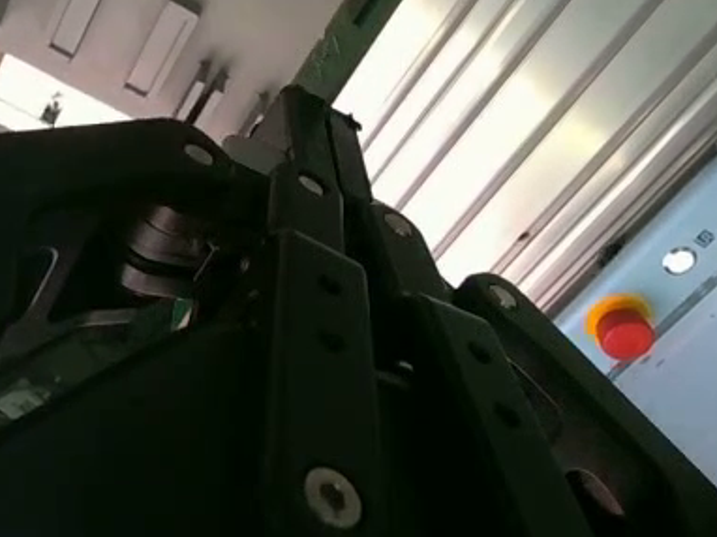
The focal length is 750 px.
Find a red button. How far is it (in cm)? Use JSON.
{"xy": [625, 333], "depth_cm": 41.2}
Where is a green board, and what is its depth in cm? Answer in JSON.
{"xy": [346, 42], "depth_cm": 17.4}
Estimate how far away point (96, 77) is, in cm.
39.8
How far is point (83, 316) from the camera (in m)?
0.105
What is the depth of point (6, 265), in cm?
7.9
